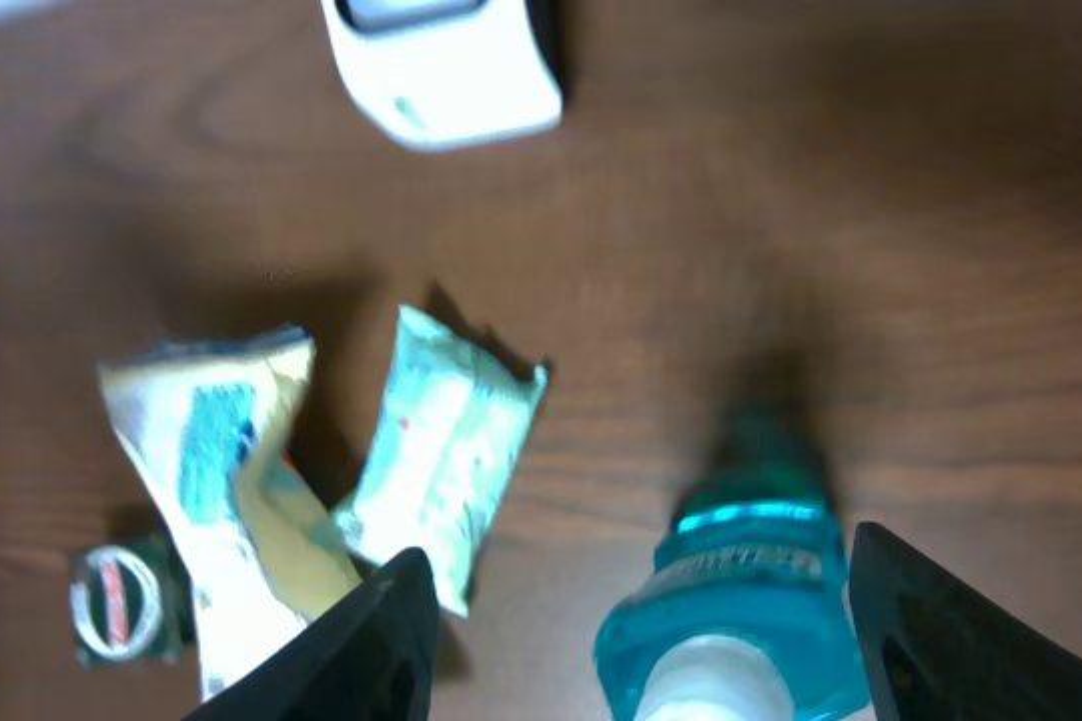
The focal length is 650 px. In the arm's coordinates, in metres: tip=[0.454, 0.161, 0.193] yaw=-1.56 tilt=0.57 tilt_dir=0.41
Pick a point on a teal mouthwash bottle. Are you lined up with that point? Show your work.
Teal mouthwash bottle: at (724, 647)
Going straight down, the gripper lands at: (733, 477)
Gap right in the image ≈ 0.010 m
Gap up in the image ≈ -0.023 m
Image right, in the arm's axes = (cos(yaw), sin(yaw)) = (cos(-1.56), sin(-1.56)) = (0.011, -1.000)
Image up, in the arm's axes = (-sin(yaw), cos(yaw)) = (1.000, 0.011)
Move = gap right × image right + gap up × image up = 0.010 × (0.011, -1.000) + (-0.023) × (1.000, 0.011) = (-0.023, -0.010) m
New position = tip + move = (0.454, 0.161) + (-0.023, -0.010) = (0.431, 0.151) m
Distance to move = √((-0.023)² + (-0.010)²) = 0.025 m
Lined up (within 0.02 m)? 0.025 ≥ 0.02, so no
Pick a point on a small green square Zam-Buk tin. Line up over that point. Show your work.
Small green square Zam-Buk tin: at (129, 587)
Going straight down, the gripper lands at: (733, 477)
Gap right in the image ≈ -0.311 m
Gap up in the image ≈ -0.066 m
Image right, in the arm's axes = (cos(yaw), sin(yaw)) = (cos(-1.56), sin(-1.56)) = (0.011, -1.000)
Image up, in the arm's axes = (-sin(yaw), cos(yaw)) = (1.000, 0.011)
Move = gap right × image right + gap up × image up = -0.311 × (0.011, -1.000) + (-0.066) × (1.000, 0.011) = (-0.069, 0.310) m
New position = tip + move = (0.454, 0.161) + (-0.069, 0.310) = (0.385, 0.471) m
Distance to move = √((-0.069)² + 0.310²) = 0.318 m
Lined up before moving (within 0.02 m)? 0.318 ≥ 0.02, so no
